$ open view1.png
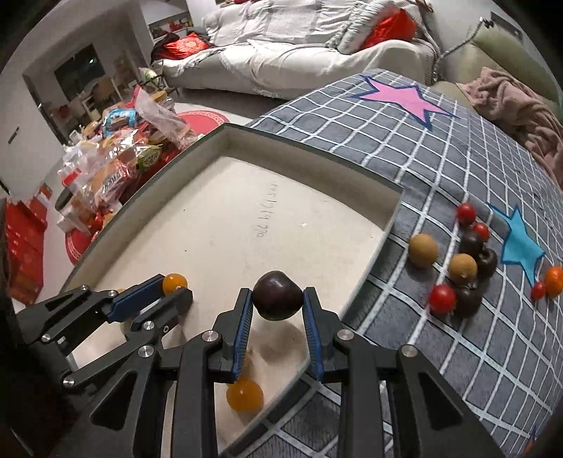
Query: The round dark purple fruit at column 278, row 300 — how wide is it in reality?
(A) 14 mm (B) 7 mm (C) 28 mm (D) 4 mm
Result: (C) 28 mm
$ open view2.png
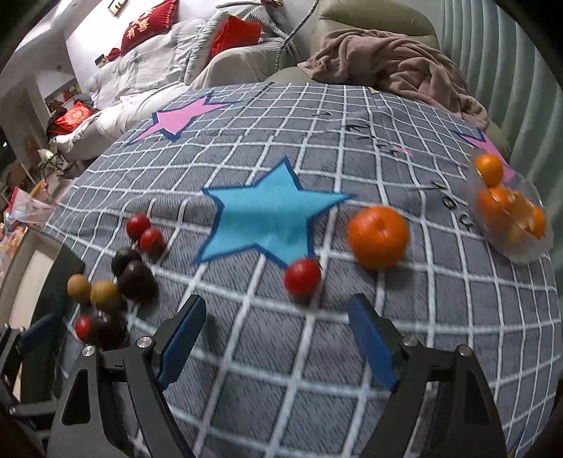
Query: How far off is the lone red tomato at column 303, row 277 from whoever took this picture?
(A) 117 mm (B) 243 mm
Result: (A) 117 mm
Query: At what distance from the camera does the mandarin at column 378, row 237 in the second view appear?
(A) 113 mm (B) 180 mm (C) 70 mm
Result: (A) 113 mm
